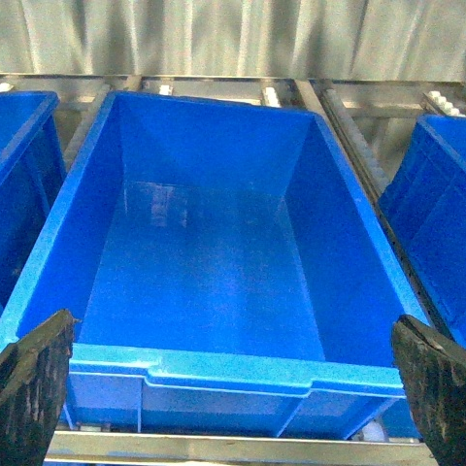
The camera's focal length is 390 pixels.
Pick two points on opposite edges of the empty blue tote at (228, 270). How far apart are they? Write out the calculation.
True span ≈ 34.5 cm
Edges: (33, 250), (411, 290)
Span in the image = √((411 - 33)² + (290 - 250)²) = 380 px
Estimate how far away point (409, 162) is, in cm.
60.5
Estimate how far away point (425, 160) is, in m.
0.566
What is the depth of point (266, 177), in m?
0.721
